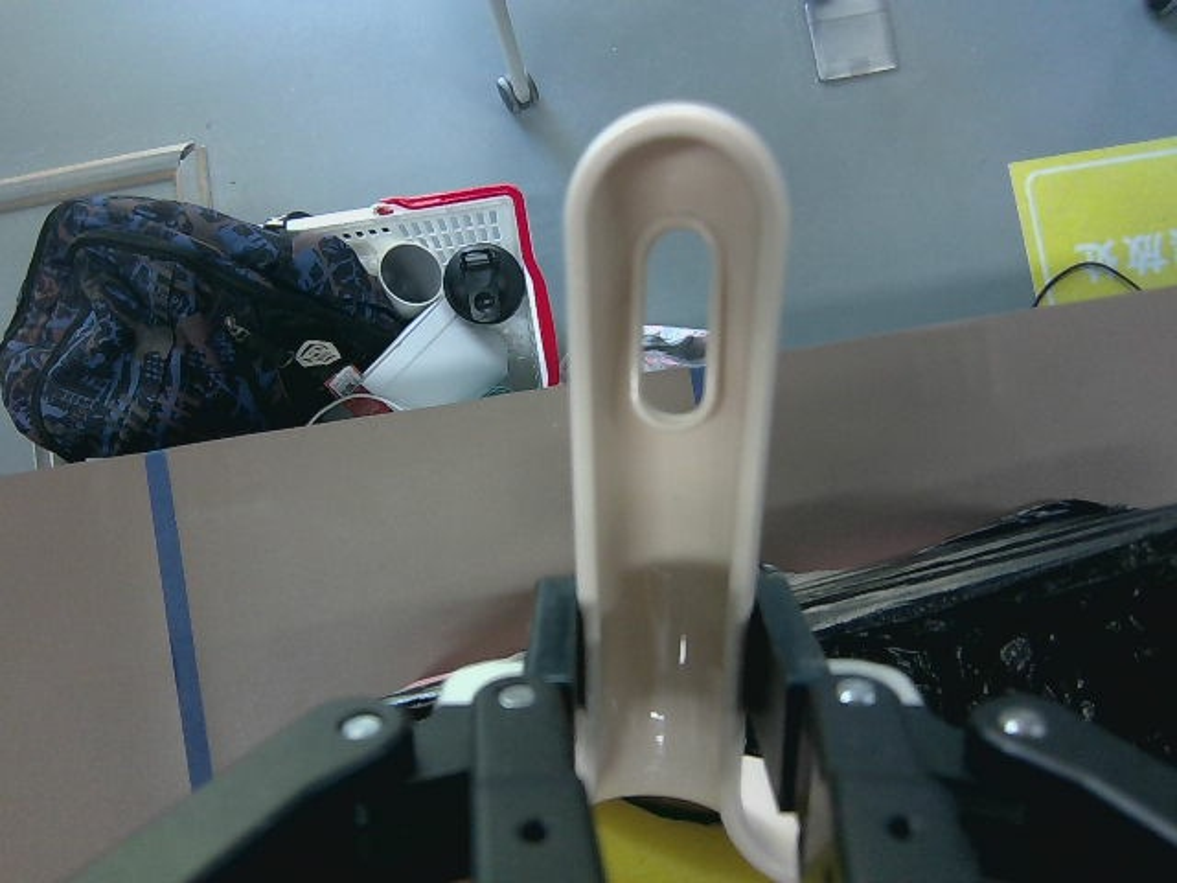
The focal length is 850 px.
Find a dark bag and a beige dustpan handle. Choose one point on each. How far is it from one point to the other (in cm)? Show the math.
Dark bag: pixel (177, 322), depth ≈ 95.1 cm
Beige dustpan handle: pixel (668, 482), depth ≈ 14.4 cm
Offset across the image ≈ 50.0 cm
Depth offset = 95.1 − 14.4 = 80.7 cm
Distance = √(offset across the image² + depth offset²) = √(50.0² + 80.7²) = 94.9 cm
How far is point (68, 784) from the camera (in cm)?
35.0
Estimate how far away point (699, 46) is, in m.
1.29
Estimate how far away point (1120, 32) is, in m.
1.27
